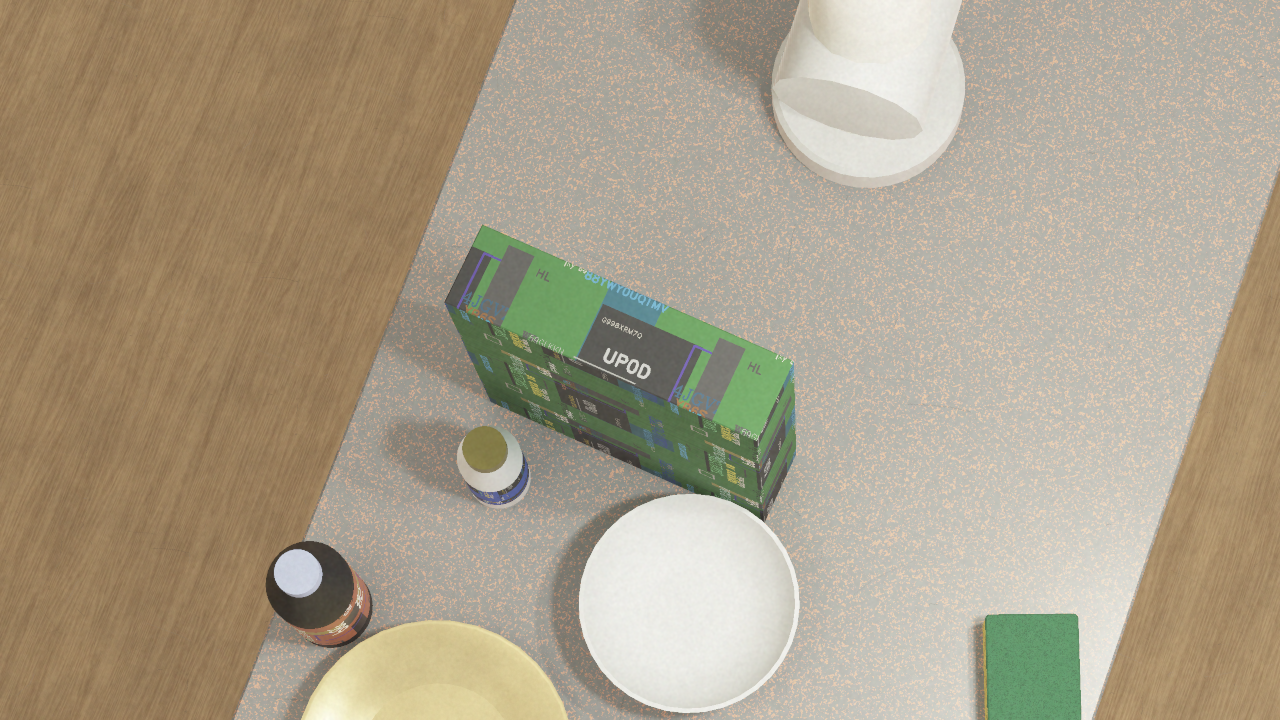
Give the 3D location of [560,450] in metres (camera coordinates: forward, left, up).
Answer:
(2.247, 0.056, -0.064)

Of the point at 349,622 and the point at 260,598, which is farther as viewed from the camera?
the point at 260,598

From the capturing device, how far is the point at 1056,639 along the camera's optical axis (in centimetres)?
216.0

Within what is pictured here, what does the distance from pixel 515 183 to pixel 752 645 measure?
1.244ft

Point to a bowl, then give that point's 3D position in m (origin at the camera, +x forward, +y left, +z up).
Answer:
(689, 603), at (2.213, -0.035, -0.170)

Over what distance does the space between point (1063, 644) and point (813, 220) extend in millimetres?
356

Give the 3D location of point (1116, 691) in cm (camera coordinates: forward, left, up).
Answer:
(311.8, -47.0, -32.7)

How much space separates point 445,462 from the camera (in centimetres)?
224.9

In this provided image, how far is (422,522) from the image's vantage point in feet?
7.350

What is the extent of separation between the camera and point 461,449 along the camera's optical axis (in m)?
2.165

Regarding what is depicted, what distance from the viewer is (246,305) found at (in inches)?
128.10

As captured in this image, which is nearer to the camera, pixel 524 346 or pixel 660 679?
pixel 524 346

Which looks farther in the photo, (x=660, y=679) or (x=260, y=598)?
(x=260, y=598)

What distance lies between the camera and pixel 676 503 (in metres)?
2.192

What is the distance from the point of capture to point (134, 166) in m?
3.294

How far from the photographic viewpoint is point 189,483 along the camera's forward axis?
321.5 cm

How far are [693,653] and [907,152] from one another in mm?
386

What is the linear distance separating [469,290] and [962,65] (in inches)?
18.74
